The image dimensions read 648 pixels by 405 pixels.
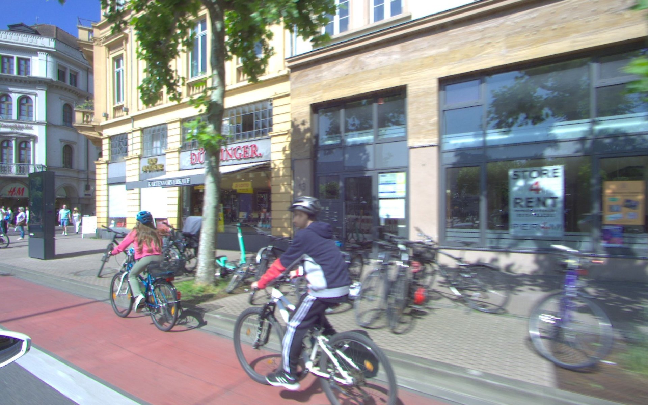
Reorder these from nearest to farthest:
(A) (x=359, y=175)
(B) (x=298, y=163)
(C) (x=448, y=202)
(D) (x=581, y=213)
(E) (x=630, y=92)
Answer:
(E) (x=630, y=92) < (C) (x=448, y=202) < (A) (x=359, y=175) < (B) (x=298, y=163) < (D) (x=581, y=213)

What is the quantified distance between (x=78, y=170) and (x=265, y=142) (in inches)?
1246

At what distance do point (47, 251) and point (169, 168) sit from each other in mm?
5407

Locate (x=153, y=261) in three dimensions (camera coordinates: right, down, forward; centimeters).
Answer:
(-224, 66, 433)

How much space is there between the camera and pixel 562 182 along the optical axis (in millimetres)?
7147

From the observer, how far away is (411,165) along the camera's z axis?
8613 millimetres

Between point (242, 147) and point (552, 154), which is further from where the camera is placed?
point (242, 147)

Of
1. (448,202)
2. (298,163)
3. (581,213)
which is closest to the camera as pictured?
(448,202)

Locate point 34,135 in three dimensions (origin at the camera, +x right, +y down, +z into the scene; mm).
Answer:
(-26480, -6435, 30324)

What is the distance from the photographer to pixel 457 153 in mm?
8228

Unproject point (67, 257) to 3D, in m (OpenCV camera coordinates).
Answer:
(-7.86, 1.43, 10.14)

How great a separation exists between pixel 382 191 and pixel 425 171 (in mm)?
1347

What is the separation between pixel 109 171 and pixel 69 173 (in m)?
20.7

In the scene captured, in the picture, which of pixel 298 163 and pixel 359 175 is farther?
pixel 298 163

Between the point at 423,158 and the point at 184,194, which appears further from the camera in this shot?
the point at 184,194

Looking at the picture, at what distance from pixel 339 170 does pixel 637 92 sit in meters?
7.38

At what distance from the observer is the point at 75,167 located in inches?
1302

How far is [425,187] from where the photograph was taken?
843 centimetres

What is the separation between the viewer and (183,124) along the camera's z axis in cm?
566

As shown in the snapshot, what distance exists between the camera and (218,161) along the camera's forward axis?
6.42 m

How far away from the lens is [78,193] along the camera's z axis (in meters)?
33.6

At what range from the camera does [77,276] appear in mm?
7379

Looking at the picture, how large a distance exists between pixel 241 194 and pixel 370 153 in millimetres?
8653
